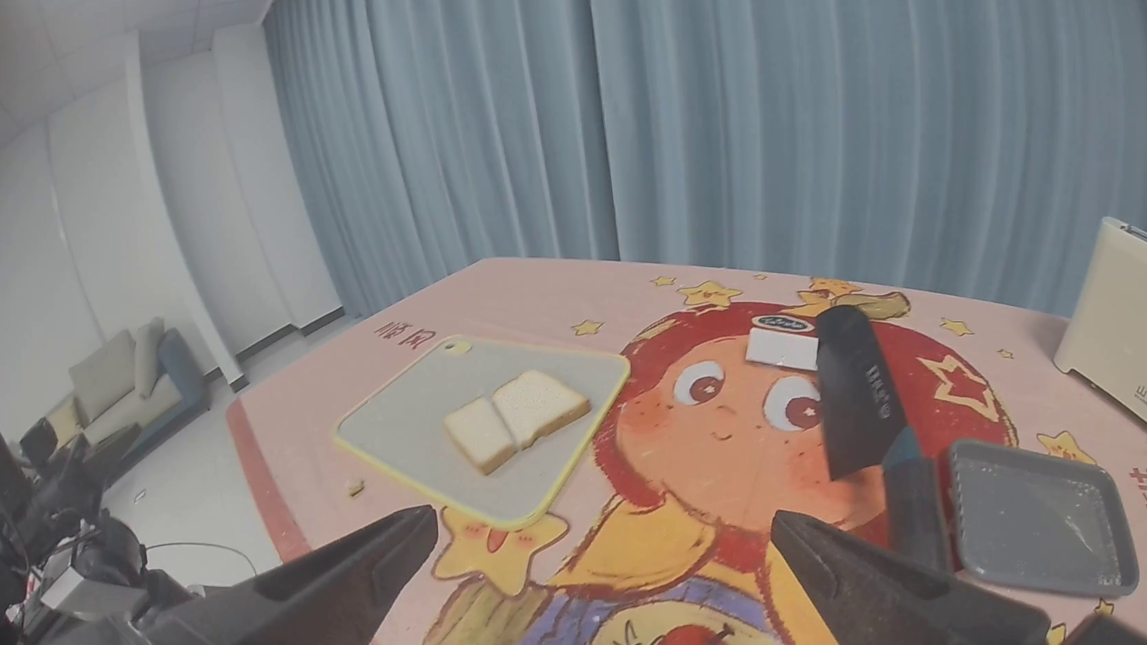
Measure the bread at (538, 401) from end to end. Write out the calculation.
Physical span ≈ 5.9 cm
Edges: (503, 422), (566, 386)
Span in pixels = √((566 − 503)² + (422 − 386)²) = 73 px
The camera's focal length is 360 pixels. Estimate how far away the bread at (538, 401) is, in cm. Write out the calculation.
Depth = focal length × physical span / span in pixels = 360 × 5.9 / 73 = 29.1 cm
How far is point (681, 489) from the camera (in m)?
0.214
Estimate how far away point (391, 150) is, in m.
1.524
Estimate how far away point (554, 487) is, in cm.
22.5
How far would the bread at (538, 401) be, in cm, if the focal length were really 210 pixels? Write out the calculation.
Depth = focal length × physical span / span in pixels = 210 × 5.9 / 73 = 17.0 cm
